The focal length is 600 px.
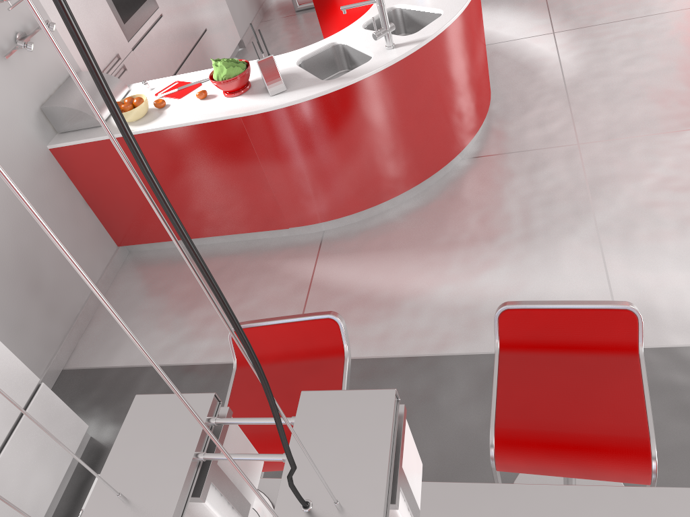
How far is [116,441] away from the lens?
63 cm

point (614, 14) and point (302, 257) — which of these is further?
point (614, 14)

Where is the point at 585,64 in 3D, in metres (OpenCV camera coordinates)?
(1.67, -1.35, 4.15)

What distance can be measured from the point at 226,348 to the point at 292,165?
103 cm

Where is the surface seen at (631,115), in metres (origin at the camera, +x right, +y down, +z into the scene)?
(1.73, -0.87, 3.62)

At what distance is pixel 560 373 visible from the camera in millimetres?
1666

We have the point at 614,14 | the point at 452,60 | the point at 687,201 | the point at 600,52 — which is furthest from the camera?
the point at 614,14

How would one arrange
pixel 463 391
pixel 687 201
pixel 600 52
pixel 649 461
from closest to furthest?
pixel 649 461
pixel 463 391
pixel 687 201
pixel 600 52

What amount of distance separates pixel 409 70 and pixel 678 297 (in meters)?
1.67

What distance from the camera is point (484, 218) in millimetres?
3302

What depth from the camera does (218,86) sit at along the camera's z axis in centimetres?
313

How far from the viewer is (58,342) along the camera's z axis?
3336mm

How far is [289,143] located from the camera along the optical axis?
3.13m

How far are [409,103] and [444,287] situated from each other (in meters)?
1.00

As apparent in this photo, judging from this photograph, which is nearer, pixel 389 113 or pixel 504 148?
pixel 389 113

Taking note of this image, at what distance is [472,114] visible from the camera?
11.9ft

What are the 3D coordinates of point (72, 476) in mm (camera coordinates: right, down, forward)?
(-1268, 1014, 2780)

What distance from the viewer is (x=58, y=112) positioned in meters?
3.34

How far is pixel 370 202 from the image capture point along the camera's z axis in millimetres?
3459

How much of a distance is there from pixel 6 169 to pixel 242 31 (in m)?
3.54

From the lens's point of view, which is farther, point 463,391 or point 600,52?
point 600,52

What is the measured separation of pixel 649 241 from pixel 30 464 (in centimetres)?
297

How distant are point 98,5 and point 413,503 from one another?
4.16 m
